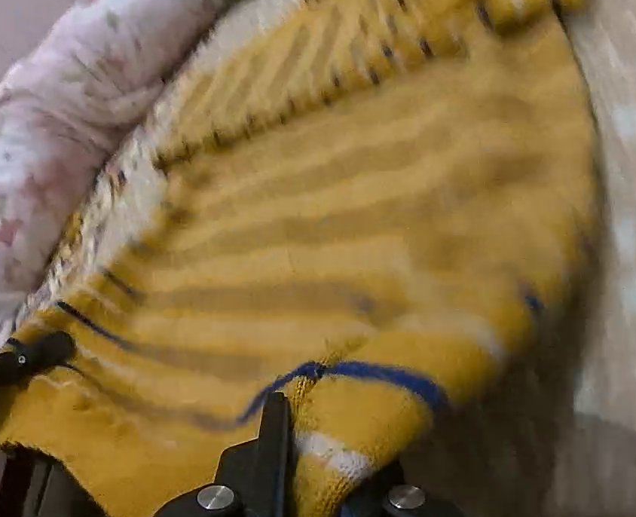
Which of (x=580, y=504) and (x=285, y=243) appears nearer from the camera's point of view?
(x=580, y=504)

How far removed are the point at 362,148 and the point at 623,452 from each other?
207 mm

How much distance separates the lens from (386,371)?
0.123 metres

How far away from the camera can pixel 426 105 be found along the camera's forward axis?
0.243m

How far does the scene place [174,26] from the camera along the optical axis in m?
0.755

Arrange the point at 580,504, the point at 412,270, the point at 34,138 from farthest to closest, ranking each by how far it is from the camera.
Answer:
1. the point at 34,138
2. the point at 412,270
3. the point at 580,504

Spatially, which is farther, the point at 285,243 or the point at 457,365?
the point at 285,243

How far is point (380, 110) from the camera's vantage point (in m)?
0.272

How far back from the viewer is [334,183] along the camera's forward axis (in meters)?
0.264

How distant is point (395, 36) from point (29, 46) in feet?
5.260

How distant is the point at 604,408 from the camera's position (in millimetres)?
124

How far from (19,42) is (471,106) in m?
1.690

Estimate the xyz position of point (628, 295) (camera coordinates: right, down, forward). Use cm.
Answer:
(11.0, 1.1, 13.7)

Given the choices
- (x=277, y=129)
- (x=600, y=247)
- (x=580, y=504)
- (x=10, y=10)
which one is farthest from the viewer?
(x=10, y=10)

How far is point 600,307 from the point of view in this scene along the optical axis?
0.142m

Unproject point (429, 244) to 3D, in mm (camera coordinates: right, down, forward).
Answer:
(46, -6, 188)

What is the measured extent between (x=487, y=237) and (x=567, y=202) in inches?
1.38

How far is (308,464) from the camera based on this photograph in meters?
0.094

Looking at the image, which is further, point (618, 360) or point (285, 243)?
point (285, 243)

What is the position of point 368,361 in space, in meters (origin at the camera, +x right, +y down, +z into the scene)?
(0.014, 0.029, 0.129)

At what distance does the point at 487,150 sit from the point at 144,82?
28.88 inches

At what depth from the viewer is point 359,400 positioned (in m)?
0.113

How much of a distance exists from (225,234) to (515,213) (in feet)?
0.653
